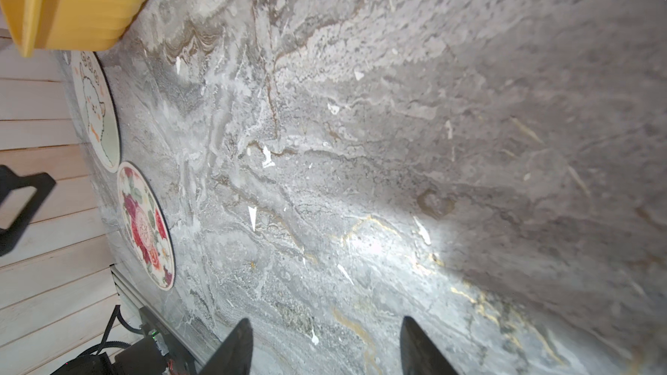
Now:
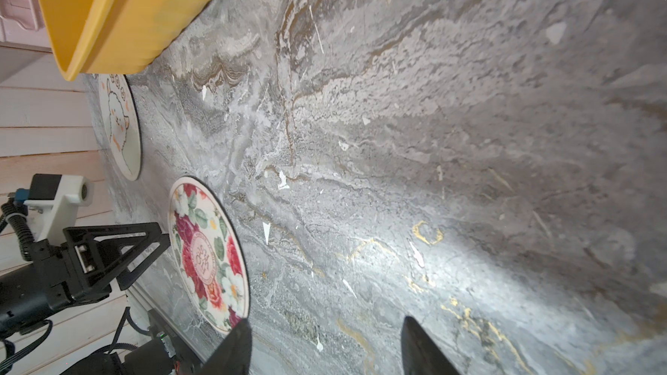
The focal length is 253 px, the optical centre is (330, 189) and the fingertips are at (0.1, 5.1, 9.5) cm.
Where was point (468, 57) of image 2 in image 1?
out of view
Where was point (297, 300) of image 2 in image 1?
[288, 290]
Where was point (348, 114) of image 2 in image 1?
[338, 70]
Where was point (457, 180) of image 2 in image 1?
[470, 137]
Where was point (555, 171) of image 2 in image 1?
[598, 112]
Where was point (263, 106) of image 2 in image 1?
[241, 72]
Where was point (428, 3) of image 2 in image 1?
out of view
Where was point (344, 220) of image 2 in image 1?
[337, 196]
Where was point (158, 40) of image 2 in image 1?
[122, 4]
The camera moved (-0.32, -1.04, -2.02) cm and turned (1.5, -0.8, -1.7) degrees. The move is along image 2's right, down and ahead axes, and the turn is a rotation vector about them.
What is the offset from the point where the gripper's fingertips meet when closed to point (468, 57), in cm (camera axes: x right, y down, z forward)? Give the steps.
In image 1: out of view, so can't triangulate
Estimated depth ≈ 10.2 cm
Right of the camera ≈ 5.6 cm
Down from the camera ≈ -5.0 cm
Offset = (right, down, depth) - fingertips = (5.6, -5.0, 10.2) - (0.1, 5.1, 9.5) = (5.5, -10.1, 0.7) cm
Between the fingers? no
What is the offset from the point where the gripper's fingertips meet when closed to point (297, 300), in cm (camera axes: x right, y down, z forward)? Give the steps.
In image 1: (288, 290)
Lens distortion: small
Without the rotation = (288, 290) rotated by (-1.5, 0.8, 1.7) degrees = (288, 296)
Disparity in x = 288 - 297 = -9 px, too small to triangulate
Estimated depth ≈ 20.6 cm
Right of the camera ≈ -2.7 cm
Down from the camera ≈ 8.4 cm
Offset = (right, down, depth) - fingertips = (-2.7, 8.4, 20.6) - (0.1, 5.1, 9.5) = (-2.8, 3.3, 11.1) cm
Between the fingers? no
